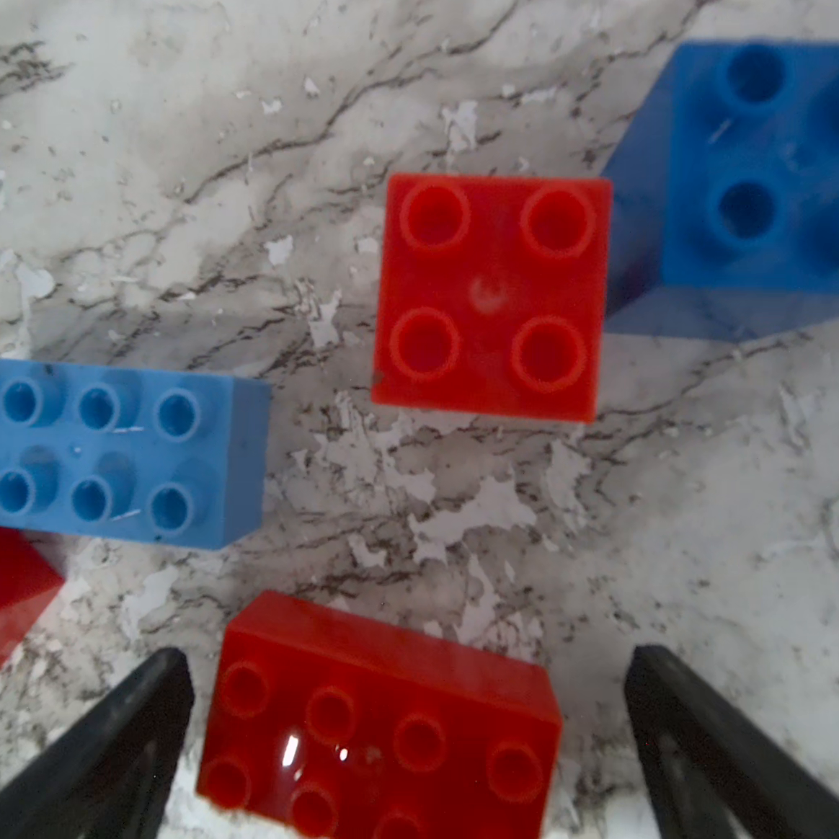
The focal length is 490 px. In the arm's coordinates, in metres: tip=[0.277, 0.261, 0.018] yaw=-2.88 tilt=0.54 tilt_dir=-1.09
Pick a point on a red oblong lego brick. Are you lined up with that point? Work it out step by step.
Red oblong lego brick: pixel (386, 732)
Spot straight below the gripper: (400, 681)
Gap right in the image ≈ -0.001 m
Gap up in the image ≈ -0.004 m
Image right, in the arm's axes = (cos(yaw), sin(yaw)) = (cos(-2.88), sin(-2.88)) = (-0.966, -0.259)
Image up, in the arm's axes = (-sin(yaw), cos(yaw)) = (0.259, -0.966)
Move = gap right * image right + gap up * image up = -0.001 * (-0.966, -0.259) + (-0.004) * (0.259, -0.966) = (0.000, 0.004) m
Target = tip + move = (0.277, 0.261) + (0.000, 0.004) = (0.277, 0.265) m
Distance to move = sqrt(0.000^2 + 0.004^2) = 0.004 m
Lined up (within 0.02 m)? 0.004 < 0.02, so yes
